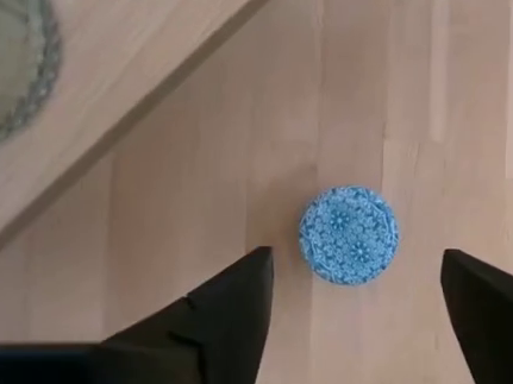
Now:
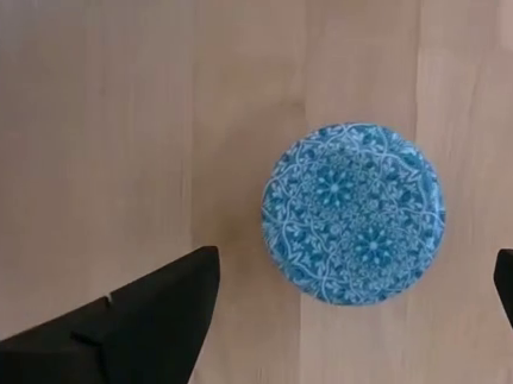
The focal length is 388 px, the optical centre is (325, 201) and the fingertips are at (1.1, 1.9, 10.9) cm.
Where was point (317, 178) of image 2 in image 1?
[330, 215]
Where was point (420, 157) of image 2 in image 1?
[385, 205]
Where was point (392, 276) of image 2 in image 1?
[370, 268]
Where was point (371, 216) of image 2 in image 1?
[359, 235]
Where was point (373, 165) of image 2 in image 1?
[360, 208]
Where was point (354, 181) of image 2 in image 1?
[350, 217]
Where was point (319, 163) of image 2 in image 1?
[332, 207]
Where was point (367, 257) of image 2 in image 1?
[356, 258]
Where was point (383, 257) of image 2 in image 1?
[365, 258]
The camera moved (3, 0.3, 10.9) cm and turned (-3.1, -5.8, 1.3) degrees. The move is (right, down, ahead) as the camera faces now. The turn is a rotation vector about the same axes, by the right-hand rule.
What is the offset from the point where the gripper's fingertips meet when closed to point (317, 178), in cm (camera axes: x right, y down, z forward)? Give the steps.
Same point in image 1: (330, 215)
Lens distortion: small
With the camera's turn undone = (330, 215) rotated by (3.1, 5.8, -1.3) degrees = (370, 193)
Shift in x = 370 - 317 = 53 px
Pixels from centre = 370 - 325 = 45 px
Depth = (focal length * move right - pixels from centre * move ahead) / shift = (388 * 3 - 45 * 10.9) / 53 = (1164 - 490.5) / 53 = 673.5 / 53 = 12.7 cm
Right of the camera = (x - centre x) * depth / focal length = (317 - 325) * 12.7 / 388 = -0.3 cm
Down from the camera = (y - centre y) * depth / focal length = (178 - 201) * 12.7 / 388 = -0.8 cm
From the fingertips = (right, down, depth) - fingertips = (-0.3, -0.8, 12.7) - (1.1, 1.9, 10.9) = (-1.4, -2.7, 1.8) cm
Between the fingers? no
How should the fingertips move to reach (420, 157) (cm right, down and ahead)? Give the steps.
Same point in image 1: (385, 205)
Lens distortion: small, but the shift is too small to rely on once the turn is undone
Depth ~ 12.8 cm
Right of the camera = (x - centre x) * depth / focal length = (420 - 325) * 12.8 / 388 = 3.1 cm
Down from the camera = (y - centre y) * depth / focal length = (157 - 201) * 12.8 / 388 = -1.5 cm
From the fingertips = (right, down, depth) - fingertips = (3.1, -1.5, 12.8) - (1.1, 1.9, 10.9) = (2.0, -3.4, 1.9) cm
Between the fingers? no
